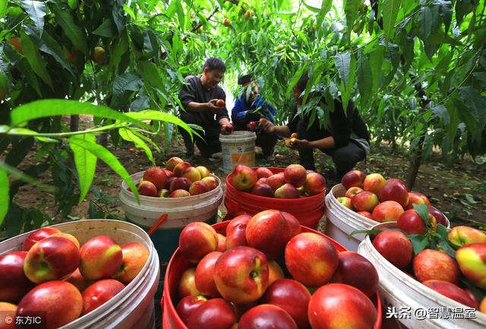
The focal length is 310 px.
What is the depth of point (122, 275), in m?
0.628
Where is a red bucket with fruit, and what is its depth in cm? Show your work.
Pixel: (276, 192)
Edges: (226, 188), (323, 196)
Span in pixels = √((323 - 226)² + (196 - 188)²) = 97 px
Actual span ≈ 31.0 cm
Distance from the camera = focal length × actual span / span in pixels = 310 × 31.0 / 97 = 99.1 cm
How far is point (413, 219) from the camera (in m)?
0.695
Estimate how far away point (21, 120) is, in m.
0.303
